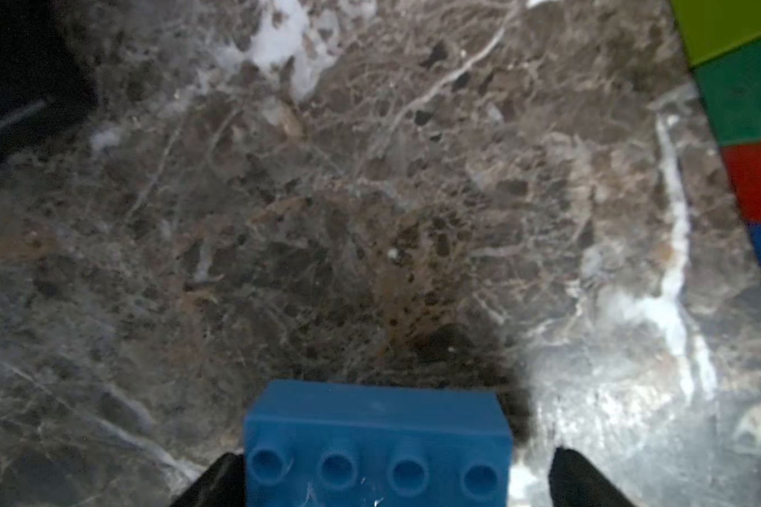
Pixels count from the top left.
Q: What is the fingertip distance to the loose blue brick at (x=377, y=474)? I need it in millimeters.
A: 12 millimeters
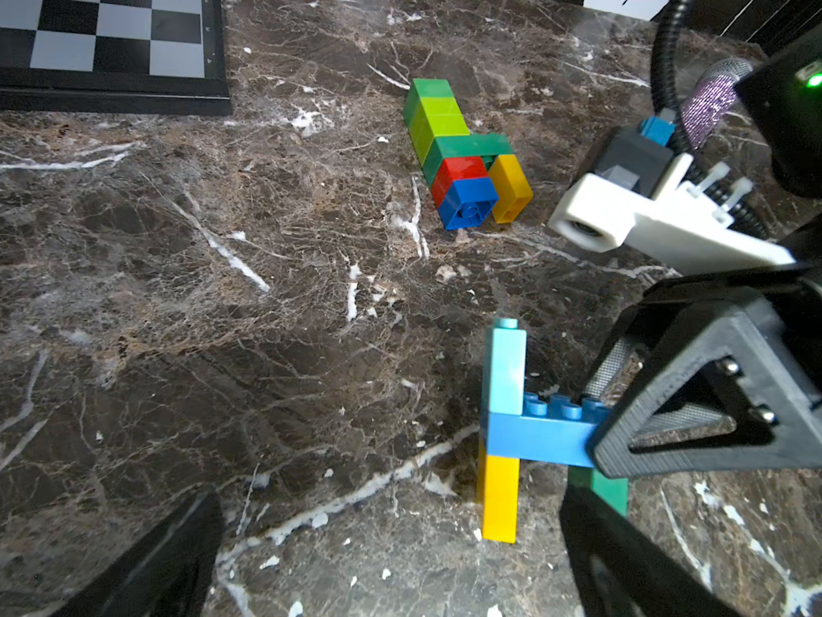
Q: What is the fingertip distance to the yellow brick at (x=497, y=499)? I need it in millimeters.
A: 99 millimeters
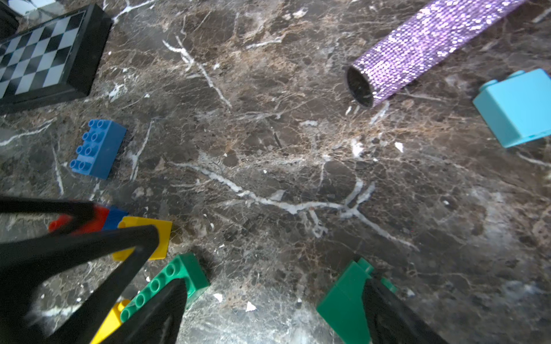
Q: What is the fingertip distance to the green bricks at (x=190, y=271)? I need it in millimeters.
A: 92 millimeters
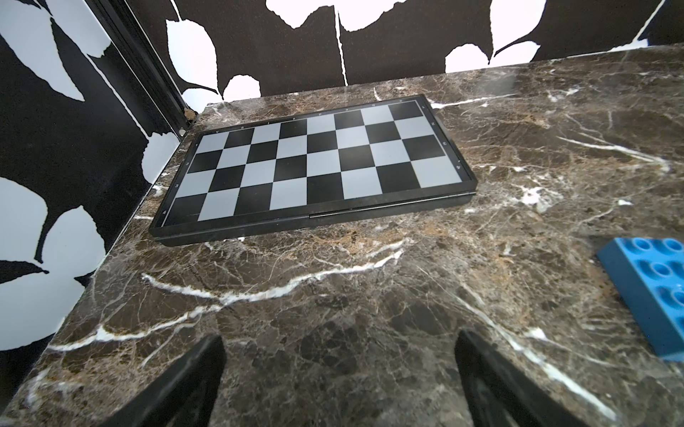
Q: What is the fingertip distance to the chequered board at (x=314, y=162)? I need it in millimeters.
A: 165 millimeters
